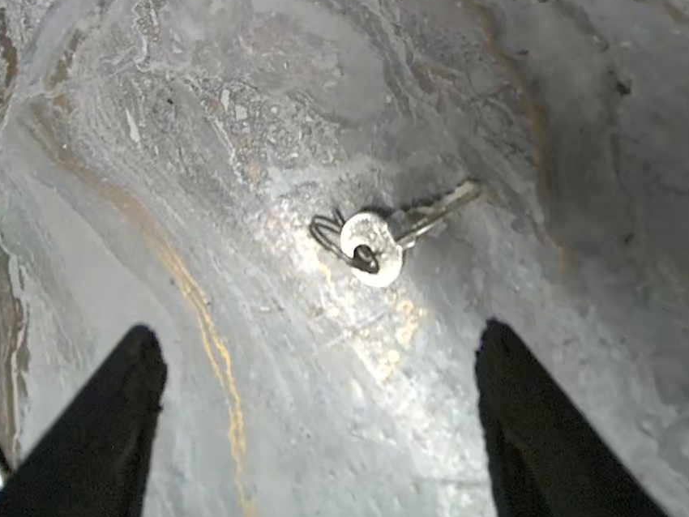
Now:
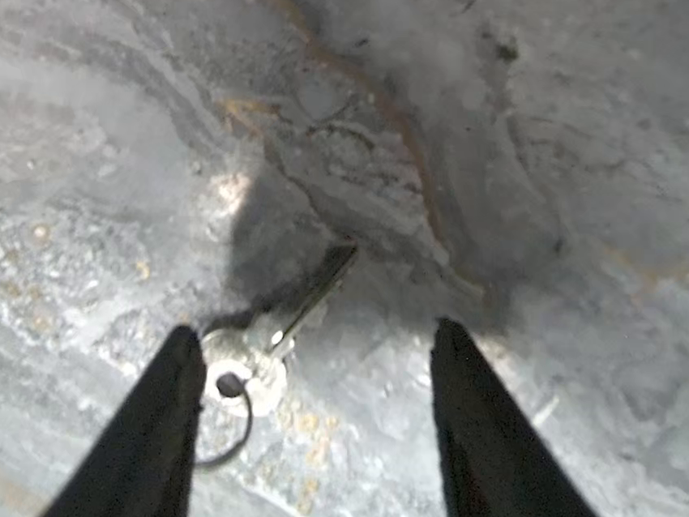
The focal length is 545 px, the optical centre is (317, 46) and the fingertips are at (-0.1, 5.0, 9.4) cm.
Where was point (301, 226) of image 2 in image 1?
[445, 162]
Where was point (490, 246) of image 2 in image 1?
[576, 221]
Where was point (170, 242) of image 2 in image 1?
[354, 144]
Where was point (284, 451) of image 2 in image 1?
[382, 323]
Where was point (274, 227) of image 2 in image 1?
[427, 156]
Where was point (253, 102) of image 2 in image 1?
[439, 69]
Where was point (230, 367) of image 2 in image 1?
[366, 242]
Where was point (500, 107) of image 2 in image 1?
[609, 124]
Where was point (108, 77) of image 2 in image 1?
[352, 26]
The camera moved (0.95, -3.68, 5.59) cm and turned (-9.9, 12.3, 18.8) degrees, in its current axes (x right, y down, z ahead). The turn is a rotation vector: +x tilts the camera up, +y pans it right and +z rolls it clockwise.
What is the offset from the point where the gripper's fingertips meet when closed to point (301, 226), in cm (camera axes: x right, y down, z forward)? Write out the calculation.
Same point in image 1: (445, 162)
Lens distortion: small
With the camera's turn undone = (445, 162) rotated by (9.9, -12.3, -18.8) degrees = (340, 39)
Parallax in y = 39 - 226 = -187 px
Pixels from centre = 39 - 46 = -7 px
Depth = (focal length · move down - pixels from centre · move ahead) / parallax = (545 · (-3.68) - (-7) · 5.59) / (-187) = (-2005.6 - (-39.13)) / (-187) = -1966.47 / (-187) = 10.5 cm
Right of the camera ≈ -0.3 cm
Down from the camera ≈ 3.3 cm
From the fingertips = (right, down, depth) - fingertips = (-0.3, 3.3, 10.5) - (-0.1, 5.0, 9.4) = (-0.2, -1.7, 1.1) cm
Between the fingers? no
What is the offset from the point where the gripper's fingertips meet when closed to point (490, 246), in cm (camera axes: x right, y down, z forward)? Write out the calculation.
Same point in image 1: (576, 221)
Lens distortion: small
With the camera's turn undone = (576, 221) rotated by (9.9, -12.3, -18.8) degrees = (464, 49)
Parallax in y = 49 - 246 = -197 px
Pixels from centre = 49 - 46 = 3 px
Depth = (focal length · move down - pixels from centre · move ahead) / parallax = (545 · (-3.68) - 3 · 5.59) / (-197) = (-2005.6 - 16.77) / (-197) = -2022.37 / (-197) = 10.3 cm
Right of the camera ≈ 3.3 cm
Down from the camera ≈ 3.6 cm
From the fingertips = (right, down, depth) - fingertips = (3.3, 3.6, 10.3) - (-0.1, 5.0, 9.4) = (3.4, -1.4, 0.9) cm
Between the fingers? maybe
